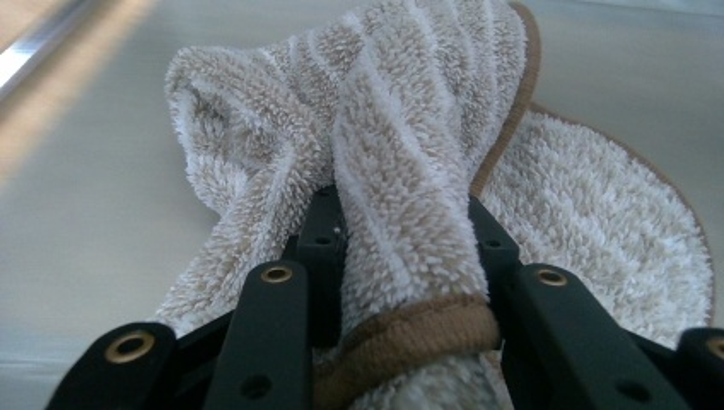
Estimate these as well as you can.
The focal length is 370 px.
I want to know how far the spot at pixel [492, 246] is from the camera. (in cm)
7.6 centimetres
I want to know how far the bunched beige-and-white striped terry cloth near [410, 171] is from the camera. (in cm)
7.8 centimetres
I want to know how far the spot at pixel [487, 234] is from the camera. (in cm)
7.9 centimetres
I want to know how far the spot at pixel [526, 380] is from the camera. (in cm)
6.1 centimetres
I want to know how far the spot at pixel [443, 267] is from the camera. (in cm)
6.5 centimetres
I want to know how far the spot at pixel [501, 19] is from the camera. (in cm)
11.8 centimetres
